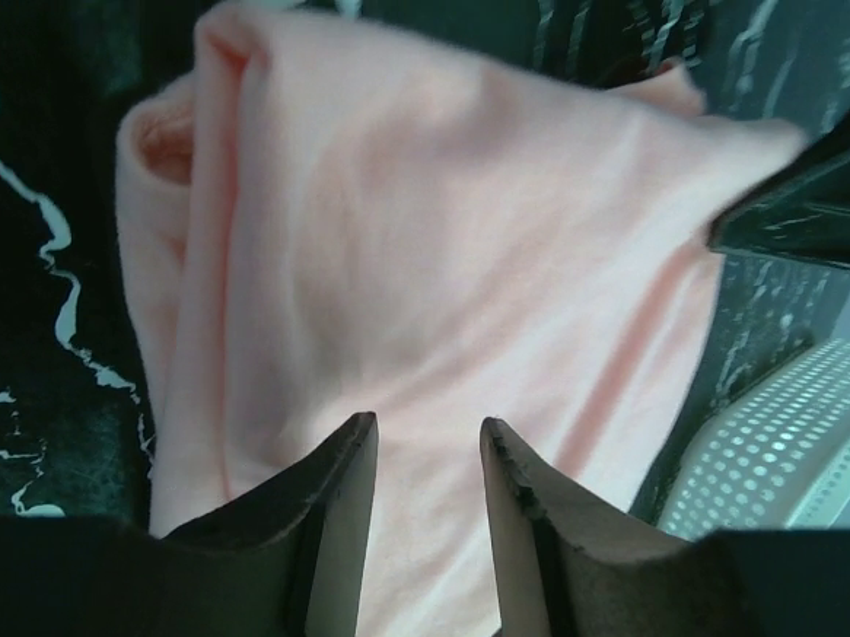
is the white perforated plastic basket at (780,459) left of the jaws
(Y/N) N
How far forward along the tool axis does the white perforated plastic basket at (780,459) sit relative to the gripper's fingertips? 11.8 centimeters
